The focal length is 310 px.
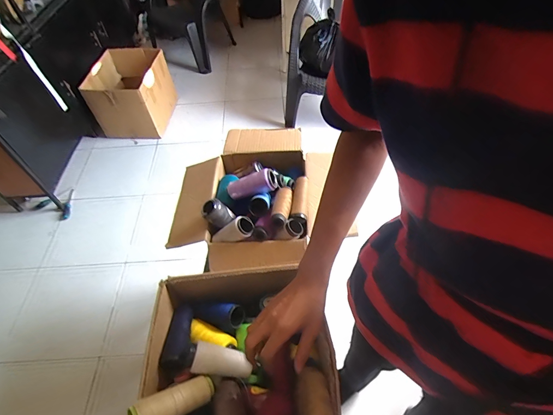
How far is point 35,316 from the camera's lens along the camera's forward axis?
130.5cm

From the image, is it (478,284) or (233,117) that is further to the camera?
(233,117)

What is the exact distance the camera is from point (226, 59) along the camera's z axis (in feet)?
7.81

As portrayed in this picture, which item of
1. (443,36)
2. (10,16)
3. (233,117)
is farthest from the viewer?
(233,117)

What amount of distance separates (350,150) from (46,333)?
1430mm

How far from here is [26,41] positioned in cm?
139.6

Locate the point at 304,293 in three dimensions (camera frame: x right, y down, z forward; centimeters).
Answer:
(3.8, 11.6, 42.5)

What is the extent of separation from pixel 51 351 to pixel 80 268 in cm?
33.8

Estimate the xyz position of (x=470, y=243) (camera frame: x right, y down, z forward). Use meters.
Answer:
(0.162, 0.030, 0.262)

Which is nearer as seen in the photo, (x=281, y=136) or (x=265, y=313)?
(x=265, y=313)

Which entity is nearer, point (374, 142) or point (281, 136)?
point (374, 142)

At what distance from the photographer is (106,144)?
70.81 inches

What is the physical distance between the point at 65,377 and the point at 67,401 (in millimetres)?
89

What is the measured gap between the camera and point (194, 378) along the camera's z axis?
0.49 meters

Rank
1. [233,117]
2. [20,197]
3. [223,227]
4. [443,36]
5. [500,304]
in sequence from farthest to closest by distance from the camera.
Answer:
[233,117] → [20,197] → [223,227] → [500,304] → [443,36]

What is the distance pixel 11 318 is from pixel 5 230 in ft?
1.31

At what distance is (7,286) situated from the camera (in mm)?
1358

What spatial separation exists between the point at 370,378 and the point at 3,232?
1.66m

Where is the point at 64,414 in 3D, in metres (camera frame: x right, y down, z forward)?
(-0.697, 0.682, 1.033)

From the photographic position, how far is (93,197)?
5.268ft

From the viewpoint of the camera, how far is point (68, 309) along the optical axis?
1.31m

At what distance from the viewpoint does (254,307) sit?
2.160 feet

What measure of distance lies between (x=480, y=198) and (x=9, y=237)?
182.8cm
